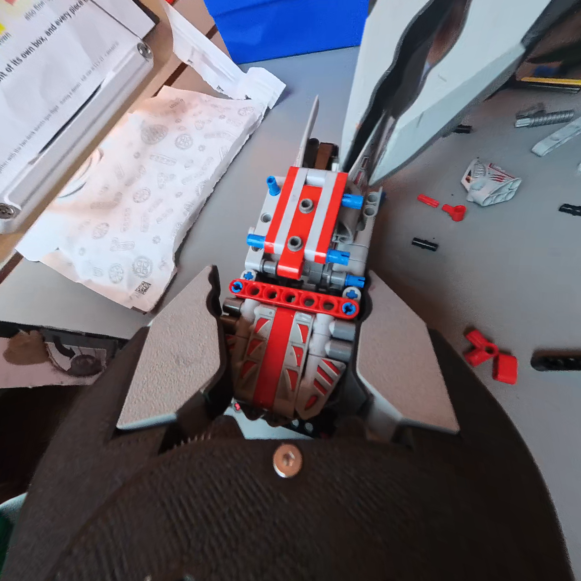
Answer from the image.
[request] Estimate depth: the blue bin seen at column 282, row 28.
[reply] roughly 27.6 cm
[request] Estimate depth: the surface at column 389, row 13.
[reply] roughly 10.4 cm
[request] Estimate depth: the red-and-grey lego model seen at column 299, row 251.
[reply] roughly 9.3 cm
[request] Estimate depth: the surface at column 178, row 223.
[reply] roughly 22.2 cm
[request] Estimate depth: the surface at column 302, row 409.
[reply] roughly 8.7 cm
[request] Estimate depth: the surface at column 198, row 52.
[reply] roughly 31.1 cm
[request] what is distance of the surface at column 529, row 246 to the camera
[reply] roughly 15.4 cm
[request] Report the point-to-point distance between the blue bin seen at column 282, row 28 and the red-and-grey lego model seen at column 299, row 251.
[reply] roughly 33.6 cm
